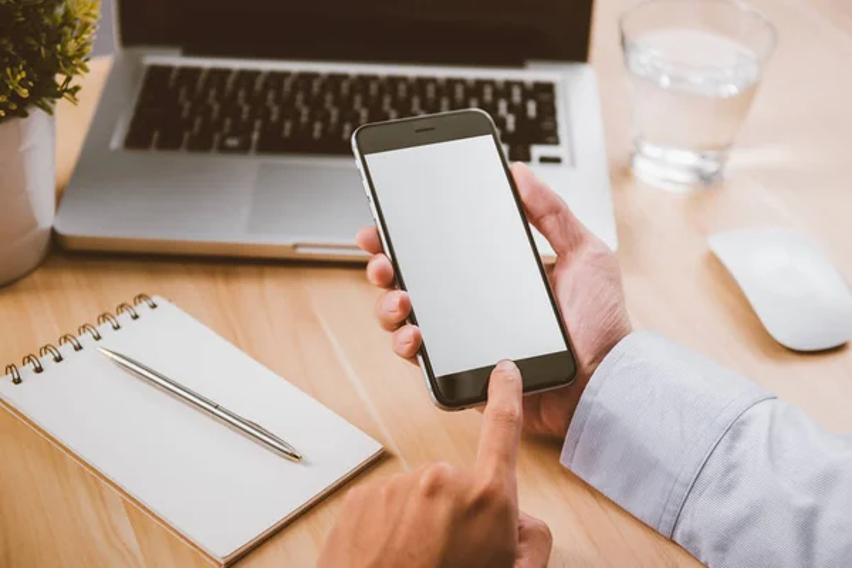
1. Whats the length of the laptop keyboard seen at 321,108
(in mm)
253 mm
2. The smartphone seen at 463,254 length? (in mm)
146 mm
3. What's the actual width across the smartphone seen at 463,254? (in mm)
69 mm
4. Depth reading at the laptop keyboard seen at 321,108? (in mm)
848 mm
